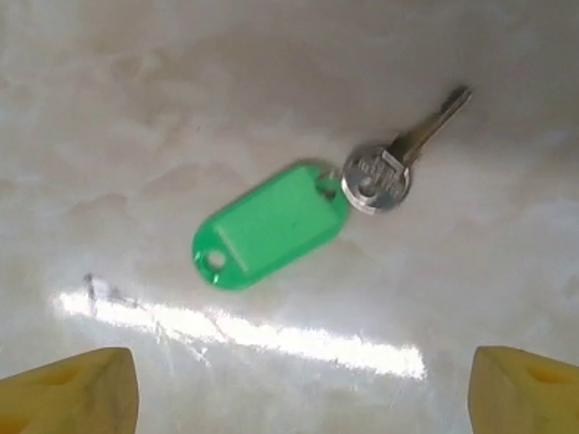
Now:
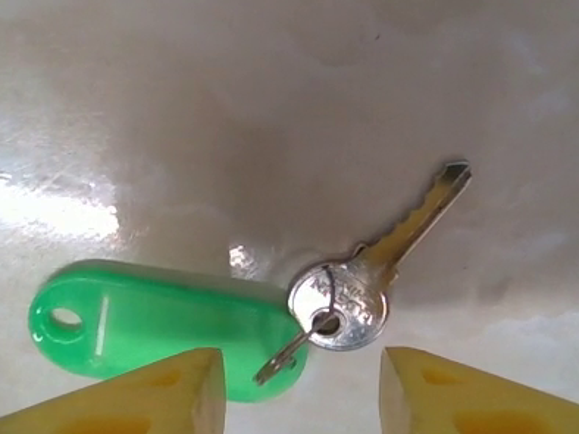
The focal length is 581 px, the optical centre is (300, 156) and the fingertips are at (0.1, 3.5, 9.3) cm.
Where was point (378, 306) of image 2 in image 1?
[403, 178]
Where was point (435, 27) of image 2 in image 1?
[436, 4]
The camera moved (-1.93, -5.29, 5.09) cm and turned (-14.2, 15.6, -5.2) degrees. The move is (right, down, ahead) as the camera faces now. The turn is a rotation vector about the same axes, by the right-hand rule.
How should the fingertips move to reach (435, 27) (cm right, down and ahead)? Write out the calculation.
In image 1: (436, 4)
Lens distortion: small
With the camera's turn undone = (436, 4) rotated by (14.2, -15.6, 5.2) degrees = (301, -150)
Parallax in y = -150 - 27 = -177 px
Pixels from centre = -150 - 156 = -306 px
Depth = (focal length × move down - pixels from centre × move ahead) / parallax = (581 × (-5.29) - (-306) × 5.09) / (-177) = (-3073.49 - (-1557.54)) / (-177) = -1515.95 / (-177) = 8.6 cm
Right of the camera = (x - centre x) × depth / focal length = (435 - 300) × 8.6 / 581 = 2.0 cm
Down from the camera = (y - centre y) × depth / focal length = (27 - 156) × 8.6 / 581 = -1.9 cm
From the fingertips = (right, down, depth) - fingertips = (2.0, -1.9, 8.6) - (0.1, 3.5, 9.3) = (1.9, -5.4, -0.7) cm
Between the fingers? no
